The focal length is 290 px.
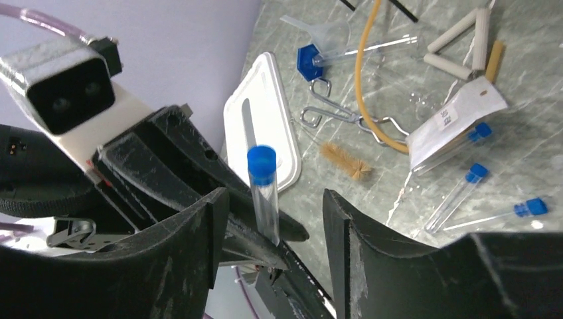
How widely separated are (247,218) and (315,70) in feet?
1.08

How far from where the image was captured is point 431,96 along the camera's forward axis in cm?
30.9

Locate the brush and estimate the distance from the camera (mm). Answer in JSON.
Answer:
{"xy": [345, 161], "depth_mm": 382}

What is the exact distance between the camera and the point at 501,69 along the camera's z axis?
0.26m

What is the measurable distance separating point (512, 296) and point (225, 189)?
13.7cm

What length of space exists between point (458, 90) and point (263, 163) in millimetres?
259

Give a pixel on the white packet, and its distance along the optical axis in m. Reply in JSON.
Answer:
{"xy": [451, 123], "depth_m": 0.263}

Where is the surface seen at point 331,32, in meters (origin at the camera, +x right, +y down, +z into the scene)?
(0.070, -0.196, 0.449)

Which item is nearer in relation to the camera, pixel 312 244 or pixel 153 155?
pixel 153 155

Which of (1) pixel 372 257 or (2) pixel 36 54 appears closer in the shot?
(1) pixel 372 257

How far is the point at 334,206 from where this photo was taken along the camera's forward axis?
113 millimetres

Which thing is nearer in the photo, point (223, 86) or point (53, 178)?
point (53, 178)

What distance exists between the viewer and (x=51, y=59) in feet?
0.47

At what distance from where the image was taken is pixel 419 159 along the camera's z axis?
0.911 feet

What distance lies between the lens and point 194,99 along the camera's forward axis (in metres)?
0.69

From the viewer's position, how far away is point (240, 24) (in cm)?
67.1

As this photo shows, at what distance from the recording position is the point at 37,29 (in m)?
0.50

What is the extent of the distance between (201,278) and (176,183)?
3.11 inches

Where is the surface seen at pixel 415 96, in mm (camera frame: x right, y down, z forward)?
(146, -70, 325)
